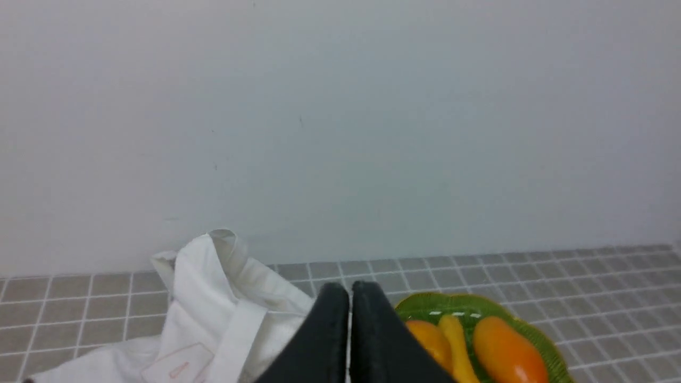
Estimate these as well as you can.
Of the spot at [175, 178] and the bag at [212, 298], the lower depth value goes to the bag at [212, 298].
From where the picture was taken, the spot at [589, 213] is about 810 mm away.
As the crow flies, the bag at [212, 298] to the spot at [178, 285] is 38 mm.
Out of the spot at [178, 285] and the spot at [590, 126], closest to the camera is the spot at [178, 285].
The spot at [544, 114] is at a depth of 659 mm.
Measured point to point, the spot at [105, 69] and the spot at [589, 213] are 745 mm apart.
